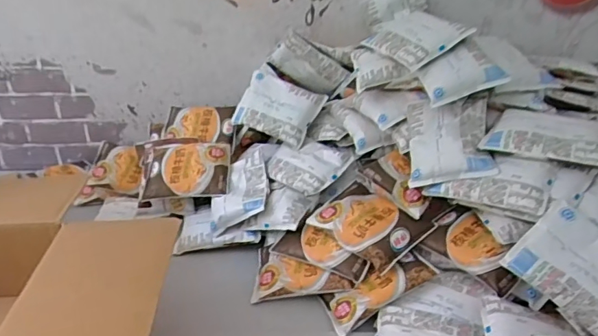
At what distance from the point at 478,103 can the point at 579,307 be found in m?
0.259

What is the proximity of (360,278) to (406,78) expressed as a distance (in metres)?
0.262

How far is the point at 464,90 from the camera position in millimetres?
592

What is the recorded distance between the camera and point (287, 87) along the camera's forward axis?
752mm

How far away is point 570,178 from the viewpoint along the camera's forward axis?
537 millimetres

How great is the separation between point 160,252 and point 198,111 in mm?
354

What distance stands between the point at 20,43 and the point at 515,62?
0.766m

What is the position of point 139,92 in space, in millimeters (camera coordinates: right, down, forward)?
(-276, -130, 860)

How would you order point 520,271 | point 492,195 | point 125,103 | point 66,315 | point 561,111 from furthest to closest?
point 125,103, point 561,111, point 492,195, point 520,271, point 66,315

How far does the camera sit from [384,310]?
1.821ft

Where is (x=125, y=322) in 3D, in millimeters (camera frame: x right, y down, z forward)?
(-148, 133, 421)

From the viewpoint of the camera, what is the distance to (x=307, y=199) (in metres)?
0.667

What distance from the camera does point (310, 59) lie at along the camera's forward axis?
2.452ft

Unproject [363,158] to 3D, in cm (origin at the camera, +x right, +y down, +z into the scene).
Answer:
(9.3, -1.3, 72.5)

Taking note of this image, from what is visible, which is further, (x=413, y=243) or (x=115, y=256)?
(x=413, y=243)

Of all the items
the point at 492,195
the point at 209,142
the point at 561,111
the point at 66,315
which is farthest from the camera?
the point at 209,142

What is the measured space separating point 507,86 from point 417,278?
26.2cm

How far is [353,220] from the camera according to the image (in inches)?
23.78

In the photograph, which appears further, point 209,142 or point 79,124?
point 79,124

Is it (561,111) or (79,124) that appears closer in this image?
(561,111)

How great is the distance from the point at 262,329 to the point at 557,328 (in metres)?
0.305

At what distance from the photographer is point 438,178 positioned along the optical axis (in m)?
0.575

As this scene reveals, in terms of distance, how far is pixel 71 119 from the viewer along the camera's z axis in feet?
2.917
